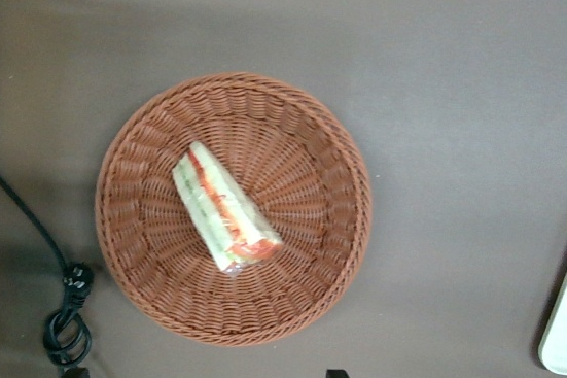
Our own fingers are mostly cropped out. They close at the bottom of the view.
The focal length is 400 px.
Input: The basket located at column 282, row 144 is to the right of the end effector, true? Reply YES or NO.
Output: YES
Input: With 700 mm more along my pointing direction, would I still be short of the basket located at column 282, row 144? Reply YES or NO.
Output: NO
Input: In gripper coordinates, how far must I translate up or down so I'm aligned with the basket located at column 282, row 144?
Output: 118 mm up
